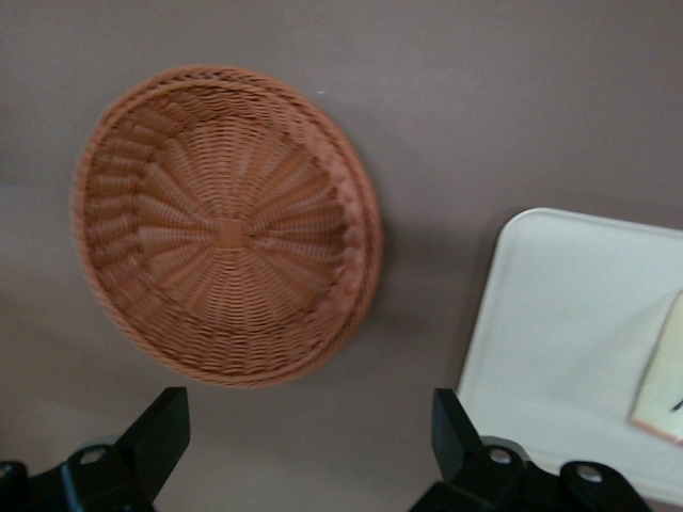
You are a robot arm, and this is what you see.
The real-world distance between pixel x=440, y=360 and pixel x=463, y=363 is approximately 2.4 cm.
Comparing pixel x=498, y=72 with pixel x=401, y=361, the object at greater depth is pixel x=401, y=361.
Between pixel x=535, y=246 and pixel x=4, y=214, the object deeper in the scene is pixel x=4, y=214.
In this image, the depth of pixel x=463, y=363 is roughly 42.2 cm.
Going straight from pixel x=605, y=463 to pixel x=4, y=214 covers 70.3 cm.
